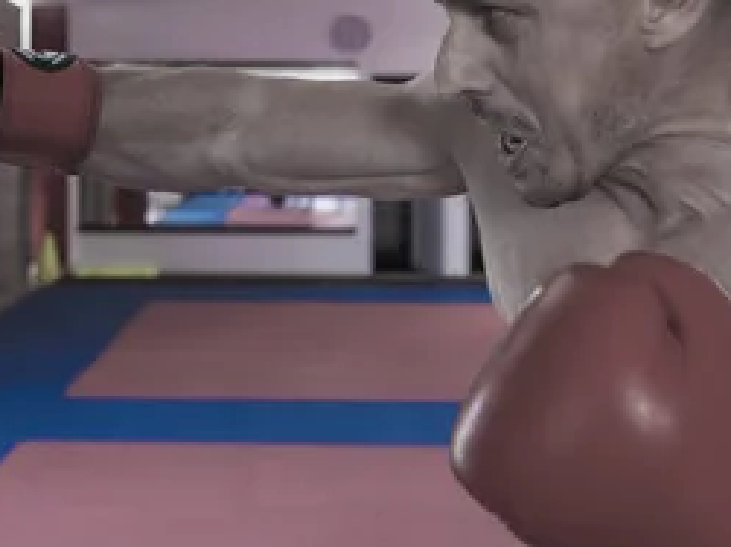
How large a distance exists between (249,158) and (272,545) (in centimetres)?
271

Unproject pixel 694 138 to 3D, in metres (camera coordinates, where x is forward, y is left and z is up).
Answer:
(1.20, -0.26, 0.11)

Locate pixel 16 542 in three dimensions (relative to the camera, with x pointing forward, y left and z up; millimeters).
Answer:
(4187, 992, -765)

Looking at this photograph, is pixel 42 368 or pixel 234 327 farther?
pixel 234 327

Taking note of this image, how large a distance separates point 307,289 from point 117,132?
9629 millimetres

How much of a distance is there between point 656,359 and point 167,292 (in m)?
10.1

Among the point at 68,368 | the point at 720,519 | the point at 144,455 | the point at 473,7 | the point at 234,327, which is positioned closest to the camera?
the point at 720,519

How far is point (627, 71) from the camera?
44.5 inches

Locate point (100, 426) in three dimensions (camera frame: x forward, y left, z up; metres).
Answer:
(5.98, 1.07, -0.62)

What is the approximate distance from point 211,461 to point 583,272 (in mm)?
4411

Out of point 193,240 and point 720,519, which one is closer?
point 720,519

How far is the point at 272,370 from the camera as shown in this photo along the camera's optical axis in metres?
7.39

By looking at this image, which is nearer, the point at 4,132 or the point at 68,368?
the point at 4,132

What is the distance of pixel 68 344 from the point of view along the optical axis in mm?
8304

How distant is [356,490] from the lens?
4859 millimetres

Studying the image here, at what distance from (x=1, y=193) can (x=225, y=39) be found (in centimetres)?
242

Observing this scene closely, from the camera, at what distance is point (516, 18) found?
1096mm

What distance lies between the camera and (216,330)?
8.83 metres

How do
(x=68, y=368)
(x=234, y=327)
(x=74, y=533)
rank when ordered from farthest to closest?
(x=234, y=327) > (x=68, y=368) > (x=74, y=533)

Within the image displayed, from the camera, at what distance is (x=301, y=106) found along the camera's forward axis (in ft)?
5.40

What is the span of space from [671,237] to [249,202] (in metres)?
13.4

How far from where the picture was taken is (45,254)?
11625mm

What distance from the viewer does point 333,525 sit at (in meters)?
4.42
